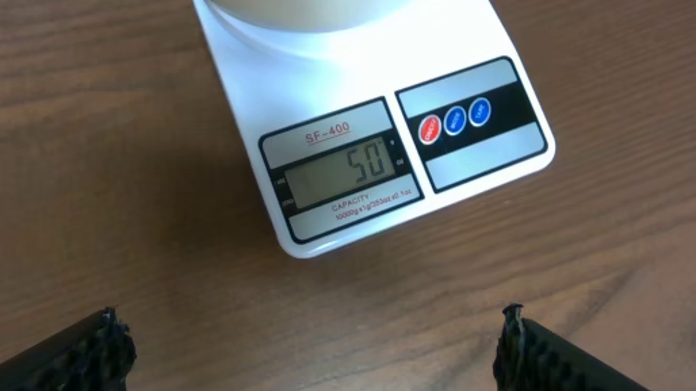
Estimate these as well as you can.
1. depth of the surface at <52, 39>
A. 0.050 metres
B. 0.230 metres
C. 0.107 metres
B. 0.230 metres
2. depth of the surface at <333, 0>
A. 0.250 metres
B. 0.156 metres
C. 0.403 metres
B. 0.156 metres
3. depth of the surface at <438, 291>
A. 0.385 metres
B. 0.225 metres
B. 0.225 metres
